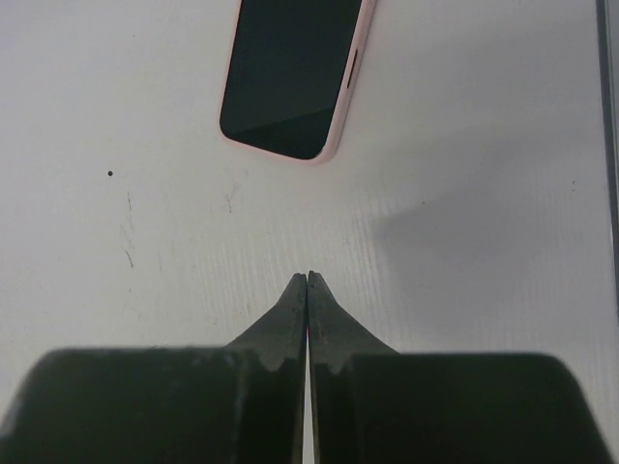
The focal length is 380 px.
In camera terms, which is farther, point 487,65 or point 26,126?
point 26,126

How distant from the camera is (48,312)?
331 millimetres

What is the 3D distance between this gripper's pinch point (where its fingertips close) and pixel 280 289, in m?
0.087

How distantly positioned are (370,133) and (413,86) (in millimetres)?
31

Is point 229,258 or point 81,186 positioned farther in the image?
point 81,186

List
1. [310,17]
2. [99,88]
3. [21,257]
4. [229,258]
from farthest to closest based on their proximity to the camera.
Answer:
[21,257] → [99,88] → [229,258] → [310,17]

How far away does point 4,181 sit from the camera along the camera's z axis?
1.085 ft

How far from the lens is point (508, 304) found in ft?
0.600

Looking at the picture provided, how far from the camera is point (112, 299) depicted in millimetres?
295

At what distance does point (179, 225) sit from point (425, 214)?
16.2cm

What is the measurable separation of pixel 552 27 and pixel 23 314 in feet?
1.461

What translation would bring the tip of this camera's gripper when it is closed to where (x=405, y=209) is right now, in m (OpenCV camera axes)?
(0.051, -0.032, 0.047)

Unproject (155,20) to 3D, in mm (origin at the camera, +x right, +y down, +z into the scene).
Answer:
(-101, -141, 243)

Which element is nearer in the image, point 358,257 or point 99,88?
point 358,257

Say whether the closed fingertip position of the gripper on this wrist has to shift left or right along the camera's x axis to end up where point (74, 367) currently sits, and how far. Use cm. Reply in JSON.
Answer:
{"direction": "left", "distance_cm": 2.0}

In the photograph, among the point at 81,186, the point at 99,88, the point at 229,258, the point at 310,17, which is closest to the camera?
the point at 310,17

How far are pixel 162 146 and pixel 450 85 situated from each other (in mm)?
183

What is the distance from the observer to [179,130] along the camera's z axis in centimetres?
24.7

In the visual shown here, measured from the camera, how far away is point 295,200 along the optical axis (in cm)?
22.1

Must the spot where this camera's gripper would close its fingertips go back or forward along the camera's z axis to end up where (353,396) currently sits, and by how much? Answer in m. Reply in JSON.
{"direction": "back", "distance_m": 0.117}

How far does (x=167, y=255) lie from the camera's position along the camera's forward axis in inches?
10.47

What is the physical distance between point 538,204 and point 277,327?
14.4 cm

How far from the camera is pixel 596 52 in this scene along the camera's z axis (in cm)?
15.8

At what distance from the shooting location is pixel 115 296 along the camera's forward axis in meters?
0.293

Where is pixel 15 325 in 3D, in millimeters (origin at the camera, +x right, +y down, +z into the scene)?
(-280, 83, 354)

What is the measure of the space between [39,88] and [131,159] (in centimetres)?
11.1

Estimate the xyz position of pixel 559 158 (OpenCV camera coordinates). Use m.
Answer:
(0.111, -0.035, 0.167)
